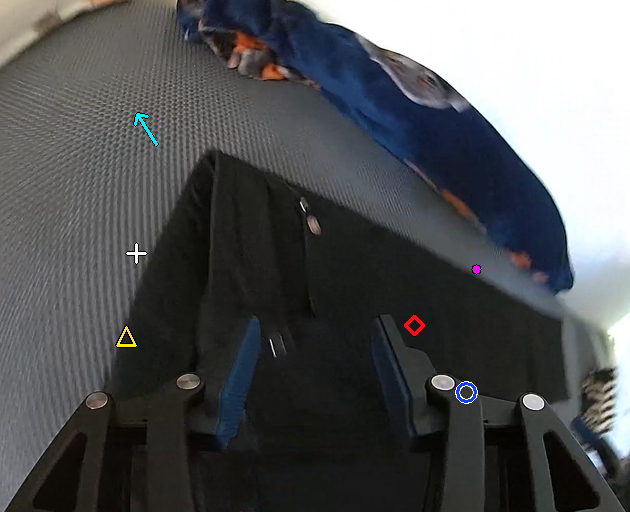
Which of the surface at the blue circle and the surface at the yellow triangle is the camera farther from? the surface at the yellow triangle
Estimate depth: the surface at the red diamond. 11.0 in
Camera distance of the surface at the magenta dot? 15.5 in
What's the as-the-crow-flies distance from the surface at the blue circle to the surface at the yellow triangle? 6.3 in
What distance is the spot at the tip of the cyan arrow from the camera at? 8.1 in
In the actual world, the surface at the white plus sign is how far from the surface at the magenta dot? 15.7 in
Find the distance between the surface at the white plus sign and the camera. 7.0 in
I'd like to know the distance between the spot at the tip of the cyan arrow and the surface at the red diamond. 12.0 in
